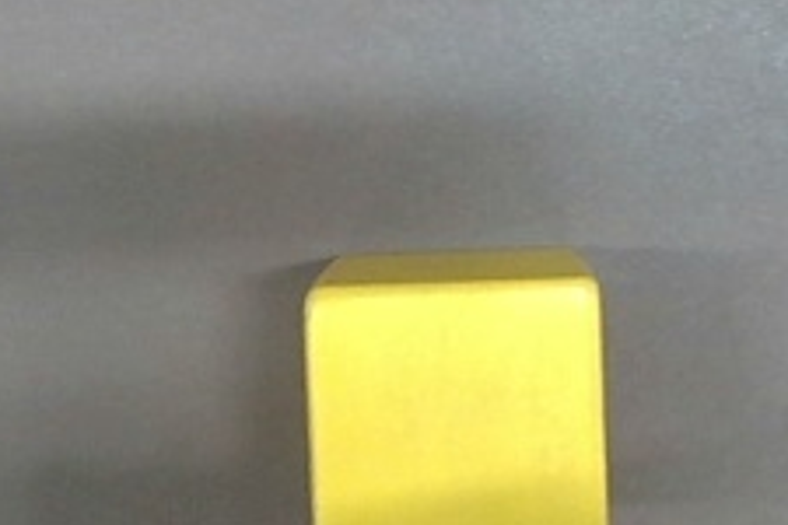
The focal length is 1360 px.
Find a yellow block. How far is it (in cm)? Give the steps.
Position in the image: (460, 418)
Endpoints: (309, 421), (606, 408)
Size in pixels = sqrt((606 - 309)**2 + (421 - 408)**2) = 297 px
Physical size ~ 4.9 cm
Depth = focal length * physical size / size in pixels = 1360 * 4.9 / 297 = 22.4 cm
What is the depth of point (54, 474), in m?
0.274
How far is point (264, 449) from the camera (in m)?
0.274
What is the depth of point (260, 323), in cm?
27.3
